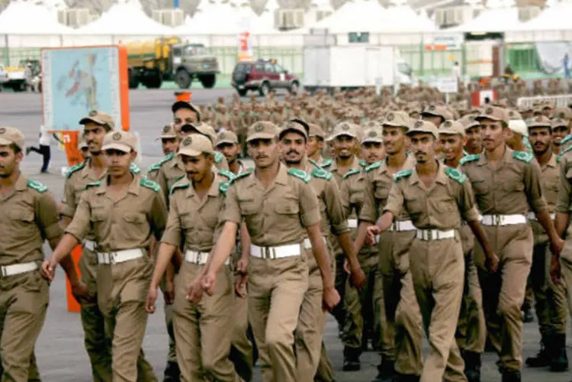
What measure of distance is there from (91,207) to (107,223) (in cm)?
19

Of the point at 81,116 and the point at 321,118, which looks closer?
the point at 81,116

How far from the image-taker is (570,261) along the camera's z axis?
10766 millimetres

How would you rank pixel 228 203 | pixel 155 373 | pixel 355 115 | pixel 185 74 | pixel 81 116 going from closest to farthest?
pixel 228 203 < pixel 155 373 < pixel 81 116 < pixel 355 115 < pixel 185 74

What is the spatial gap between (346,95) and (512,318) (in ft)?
86.7

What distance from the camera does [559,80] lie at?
153 ft

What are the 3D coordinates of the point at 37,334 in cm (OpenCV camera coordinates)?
(-169, 98, 1021)

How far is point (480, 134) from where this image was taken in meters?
12.1

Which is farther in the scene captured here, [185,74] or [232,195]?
[185,74]

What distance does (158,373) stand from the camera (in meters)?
12.0

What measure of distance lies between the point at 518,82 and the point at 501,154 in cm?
3264

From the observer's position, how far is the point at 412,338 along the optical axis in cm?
1095

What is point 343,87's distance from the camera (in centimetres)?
5269

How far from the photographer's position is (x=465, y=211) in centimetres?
1066

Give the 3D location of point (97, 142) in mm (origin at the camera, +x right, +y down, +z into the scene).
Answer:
(-1439, -369, 11406)

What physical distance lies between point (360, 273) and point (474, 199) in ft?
5.03

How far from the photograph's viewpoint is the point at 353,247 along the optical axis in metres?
10.7

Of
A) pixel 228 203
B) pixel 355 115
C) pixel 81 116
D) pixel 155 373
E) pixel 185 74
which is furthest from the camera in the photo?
pixel 185 74

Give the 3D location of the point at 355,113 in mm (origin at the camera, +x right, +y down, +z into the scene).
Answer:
(1266, -1404, 27141)

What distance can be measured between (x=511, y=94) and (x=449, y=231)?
31.5 metres

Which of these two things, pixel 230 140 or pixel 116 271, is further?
pixel 230 140

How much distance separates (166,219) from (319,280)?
3.76 ft

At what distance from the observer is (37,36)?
246ft
